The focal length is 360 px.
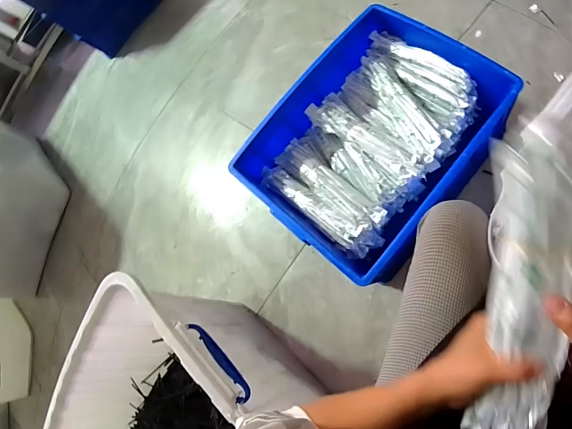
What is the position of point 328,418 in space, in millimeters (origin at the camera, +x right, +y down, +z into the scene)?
(33, 187, 295)

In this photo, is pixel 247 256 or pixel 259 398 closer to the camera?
pixel 259 398

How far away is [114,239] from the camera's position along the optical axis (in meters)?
1.249

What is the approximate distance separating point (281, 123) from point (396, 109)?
0.262 metres

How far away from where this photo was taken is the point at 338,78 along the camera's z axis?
2.769ft

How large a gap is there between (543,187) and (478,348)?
144mm

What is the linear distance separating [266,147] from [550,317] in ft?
2.365

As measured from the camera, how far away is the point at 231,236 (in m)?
1.032

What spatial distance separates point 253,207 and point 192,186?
250mm

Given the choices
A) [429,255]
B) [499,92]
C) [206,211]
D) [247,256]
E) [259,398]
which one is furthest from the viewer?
[206,211]

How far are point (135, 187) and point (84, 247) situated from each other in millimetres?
348

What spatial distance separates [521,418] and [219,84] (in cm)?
121.7

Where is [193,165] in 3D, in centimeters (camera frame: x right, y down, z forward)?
(-30.1, -16.2, 114.4)

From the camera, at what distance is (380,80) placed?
2.593ft

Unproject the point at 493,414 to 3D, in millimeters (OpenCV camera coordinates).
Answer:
(172, 170, 237)

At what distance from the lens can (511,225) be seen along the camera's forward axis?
22.4cm

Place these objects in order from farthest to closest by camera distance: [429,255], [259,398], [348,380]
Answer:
[348,380] > [259,398] > [429,255]

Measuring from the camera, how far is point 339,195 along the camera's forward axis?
783 mm

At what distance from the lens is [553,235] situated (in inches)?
7.82

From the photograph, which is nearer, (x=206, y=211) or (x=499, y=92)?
(x=499, y=92)

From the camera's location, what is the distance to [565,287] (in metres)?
0.199

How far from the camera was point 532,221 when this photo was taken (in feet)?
0.672

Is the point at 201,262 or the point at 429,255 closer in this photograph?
the point at 429,255
